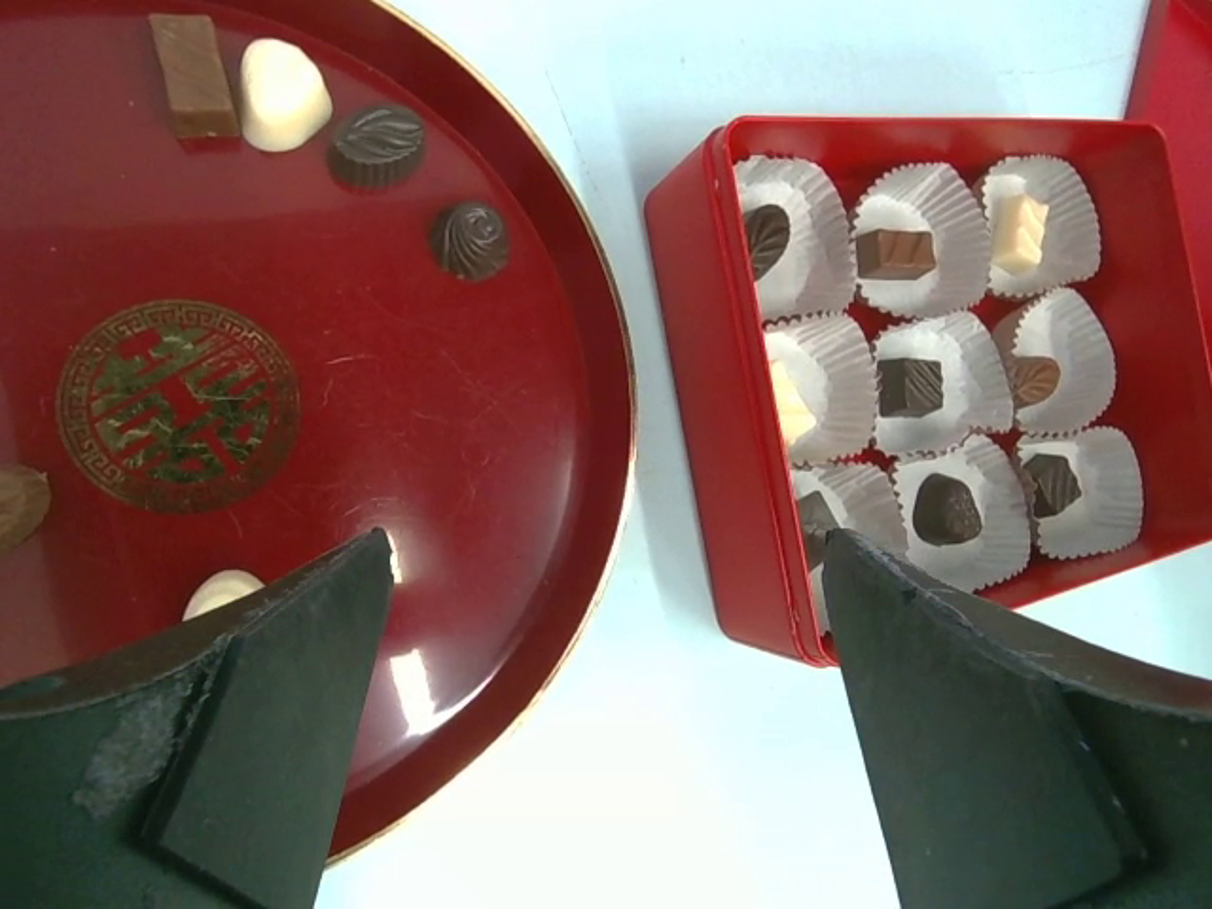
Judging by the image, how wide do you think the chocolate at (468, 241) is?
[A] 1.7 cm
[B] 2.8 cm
B
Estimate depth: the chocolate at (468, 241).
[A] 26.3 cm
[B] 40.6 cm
A
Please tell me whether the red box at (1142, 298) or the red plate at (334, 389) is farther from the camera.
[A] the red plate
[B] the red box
B
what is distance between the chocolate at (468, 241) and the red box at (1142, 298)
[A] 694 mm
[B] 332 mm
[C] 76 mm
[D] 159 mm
B
